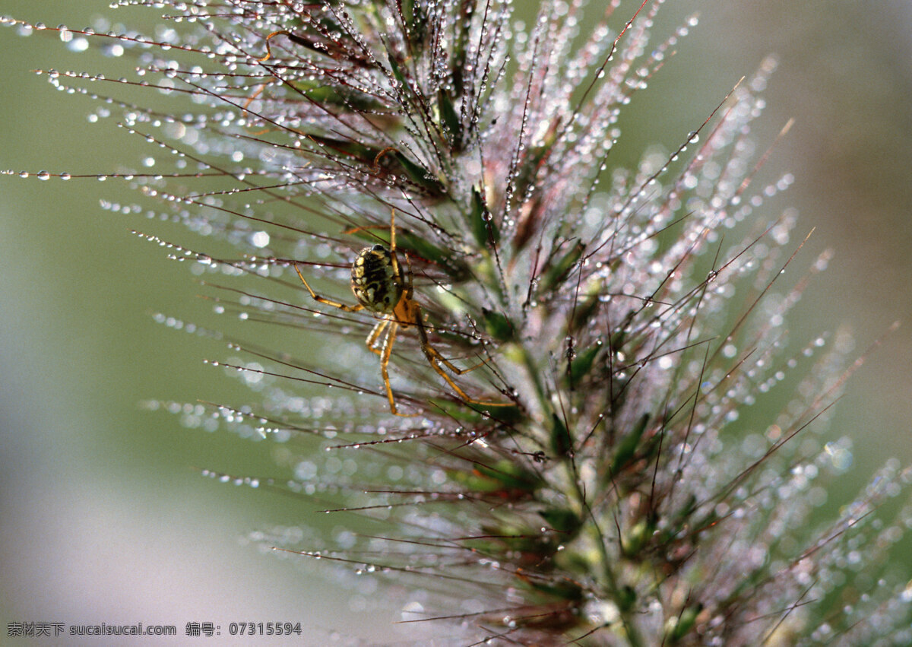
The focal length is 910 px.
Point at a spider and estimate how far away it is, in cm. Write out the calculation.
Pixel: (393, 310)
Edge pixels: (356, 258), (480, 405)
Size in the image = sqrt((480 - 356)^2 + (405 - 258)^2) = 192 px
Actual size: about 1.2 cm
Distance from the camera = focal length * actual size / size in the image = 910 * 1.2 / 192 = 5.7 cm
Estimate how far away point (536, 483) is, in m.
0.059
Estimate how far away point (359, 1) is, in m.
0.058
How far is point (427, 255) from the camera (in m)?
0.060
